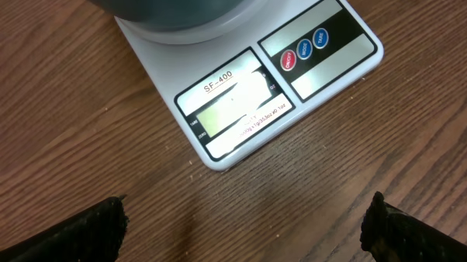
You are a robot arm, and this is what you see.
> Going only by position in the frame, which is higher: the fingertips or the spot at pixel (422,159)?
the spot at pixel (422,159)
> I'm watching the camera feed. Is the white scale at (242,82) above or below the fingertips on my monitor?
above
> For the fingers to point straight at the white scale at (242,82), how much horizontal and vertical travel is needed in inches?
0.2 left, then 0.8 up
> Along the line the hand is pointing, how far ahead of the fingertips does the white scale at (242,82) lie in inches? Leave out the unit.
4.0
